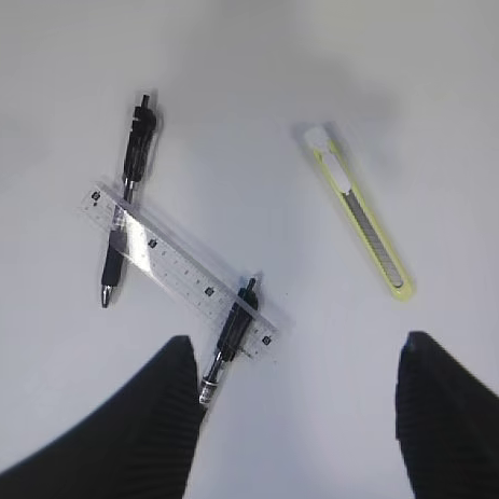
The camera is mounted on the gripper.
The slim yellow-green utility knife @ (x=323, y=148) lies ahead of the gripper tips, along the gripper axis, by 23.4cm.
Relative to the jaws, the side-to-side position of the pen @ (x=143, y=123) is 9.4cm left.
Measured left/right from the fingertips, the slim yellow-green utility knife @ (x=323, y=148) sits 2.4cm right.
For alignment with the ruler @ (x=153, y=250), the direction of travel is left.
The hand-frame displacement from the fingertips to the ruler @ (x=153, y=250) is 8.9cm left, 8.0cm down and 22.1cm forward.
